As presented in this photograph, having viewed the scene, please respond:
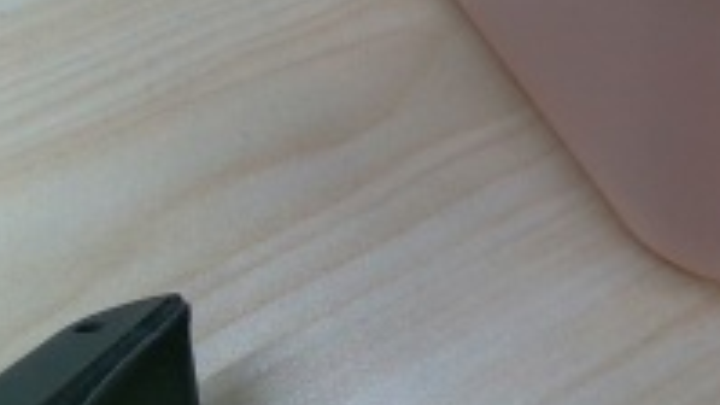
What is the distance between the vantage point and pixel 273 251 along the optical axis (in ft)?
0.375

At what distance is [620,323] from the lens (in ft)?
0.329

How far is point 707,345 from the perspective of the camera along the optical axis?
0.097 metres

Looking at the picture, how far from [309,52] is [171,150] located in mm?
27

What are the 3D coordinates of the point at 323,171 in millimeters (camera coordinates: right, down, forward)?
(-5, -4, 120)

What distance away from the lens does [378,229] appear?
0.114 meters

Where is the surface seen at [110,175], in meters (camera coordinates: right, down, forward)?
(-0.036, -0.004, 0.125)

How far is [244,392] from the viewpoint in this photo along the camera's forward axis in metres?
0.104

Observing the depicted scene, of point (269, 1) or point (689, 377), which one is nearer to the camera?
point (689, 377)

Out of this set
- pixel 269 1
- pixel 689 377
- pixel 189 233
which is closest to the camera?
pixel 689 377

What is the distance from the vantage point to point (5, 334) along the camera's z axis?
0.372ft

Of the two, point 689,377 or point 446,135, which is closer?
point 689,377

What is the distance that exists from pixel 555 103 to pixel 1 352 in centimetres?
8.6

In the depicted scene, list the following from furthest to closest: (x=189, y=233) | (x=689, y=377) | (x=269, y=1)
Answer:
(x=269, y=1)
(x=189, y=233)
(x=689, y=377)

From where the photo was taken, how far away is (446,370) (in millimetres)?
101

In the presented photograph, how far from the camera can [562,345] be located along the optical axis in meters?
0.100

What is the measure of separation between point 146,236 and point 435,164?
4.3cm

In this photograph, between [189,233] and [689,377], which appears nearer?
[689,377]

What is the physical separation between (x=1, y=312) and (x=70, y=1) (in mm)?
57

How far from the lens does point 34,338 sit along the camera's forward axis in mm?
112

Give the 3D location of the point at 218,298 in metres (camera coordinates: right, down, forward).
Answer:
(-0.019, 0.013, 0.112)

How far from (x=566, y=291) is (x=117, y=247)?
6.3cm
